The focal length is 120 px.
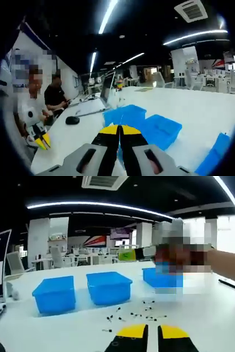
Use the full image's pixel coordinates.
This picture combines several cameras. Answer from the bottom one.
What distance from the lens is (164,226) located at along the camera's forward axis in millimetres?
289

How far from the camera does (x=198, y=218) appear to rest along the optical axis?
3.973 metres

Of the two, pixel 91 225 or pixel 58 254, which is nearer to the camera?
pixel 58 254

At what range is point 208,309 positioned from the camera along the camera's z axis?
215 millimetres

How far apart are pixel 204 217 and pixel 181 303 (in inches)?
212.18

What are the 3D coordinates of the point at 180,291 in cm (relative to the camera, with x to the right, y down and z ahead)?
(21.7, 9.7, 36.5)

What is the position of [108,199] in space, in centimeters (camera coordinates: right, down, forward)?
(-40.9, -210.6, 349.9)

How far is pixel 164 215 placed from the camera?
446.3 centimetres

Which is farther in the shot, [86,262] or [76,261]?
[86,262]

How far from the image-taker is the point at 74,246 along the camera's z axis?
5218 mm

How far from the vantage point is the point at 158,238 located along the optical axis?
0.909ft

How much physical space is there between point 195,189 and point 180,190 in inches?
18.51

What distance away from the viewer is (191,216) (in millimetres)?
4059

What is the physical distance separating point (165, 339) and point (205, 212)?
519.0 centimetres

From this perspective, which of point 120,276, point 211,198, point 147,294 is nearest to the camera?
point 147,294

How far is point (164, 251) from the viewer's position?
25.7cm

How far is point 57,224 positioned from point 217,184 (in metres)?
4.828

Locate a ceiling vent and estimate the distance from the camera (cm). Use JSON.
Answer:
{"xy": [106, 178], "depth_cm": 206.3}
